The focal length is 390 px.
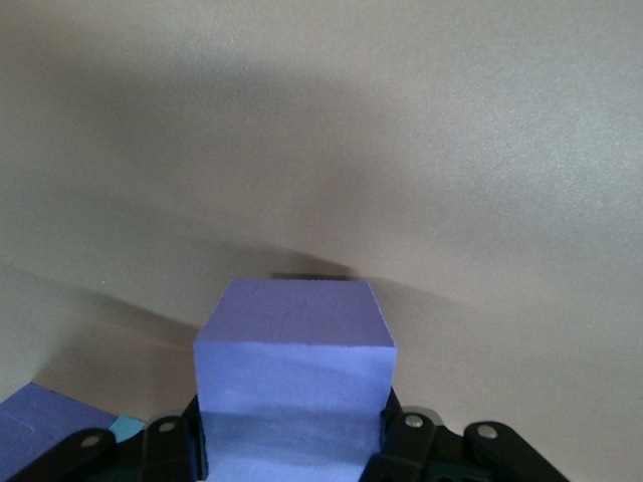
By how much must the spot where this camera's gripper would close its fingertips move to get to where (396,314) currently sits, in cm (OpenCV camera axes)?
(4.6, -2.5, 2.4)

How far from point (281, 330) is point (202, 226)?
0.090m

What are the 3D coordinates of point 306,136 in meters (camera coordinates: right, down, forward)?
(-0.007, -0.046, 0.169)

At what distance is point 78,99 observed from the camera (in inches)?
7.01

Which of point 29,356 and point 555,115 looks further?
point 29,356

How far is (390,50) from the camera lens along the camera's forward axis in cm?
15.6

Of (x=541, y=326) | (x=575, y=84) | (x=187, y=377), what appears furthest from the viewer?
(x=187, y=377)

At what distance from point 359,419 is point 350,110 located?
0.390ft

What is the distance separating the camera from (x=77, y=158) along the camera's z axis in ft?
0.612

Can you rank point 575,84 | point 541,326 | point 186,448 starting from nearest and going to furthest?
point 186,448 → point 575,84 → point 541,326

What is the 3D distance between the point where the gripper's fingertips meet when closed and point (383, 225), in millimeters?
78

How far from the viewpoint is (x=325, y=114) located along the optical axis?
0.166m

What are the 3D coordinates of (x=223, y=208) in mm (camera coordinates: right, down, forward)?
(-48, -16, 184)

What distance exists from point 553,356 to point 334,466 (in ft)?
0.405

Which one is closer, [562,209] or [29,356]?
[562,209]

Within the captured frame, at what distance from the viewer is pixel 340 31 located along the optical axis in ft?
0.511

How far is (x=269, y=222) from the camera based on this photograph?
18.3 centimetres

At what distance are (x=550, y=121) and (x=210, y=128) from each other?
0.143 meters

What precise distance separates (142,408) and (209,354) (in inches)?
6.03

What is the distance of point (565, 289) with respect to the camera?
174mm

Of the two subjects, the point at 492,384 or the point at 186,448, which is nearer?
the point at 186,448

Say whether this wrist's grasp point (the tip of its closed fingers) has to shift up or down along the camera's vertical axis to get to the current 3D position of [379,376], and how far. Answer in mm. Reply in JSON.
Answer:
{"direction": "up", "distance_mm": 20}

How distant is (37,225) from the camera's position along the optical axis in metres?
0.201

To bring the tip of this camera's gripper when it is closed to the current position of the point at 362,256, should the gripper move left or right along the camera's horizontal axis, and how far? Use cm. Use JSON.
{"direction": "right", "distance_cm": 2.9}

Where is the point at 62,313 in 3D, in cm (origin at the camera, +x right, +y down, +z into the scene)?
(-14.6, 4.0, 21.5)

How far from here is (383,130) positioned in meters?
0.165

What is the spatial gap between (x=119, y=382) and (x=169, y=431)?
0.140 m
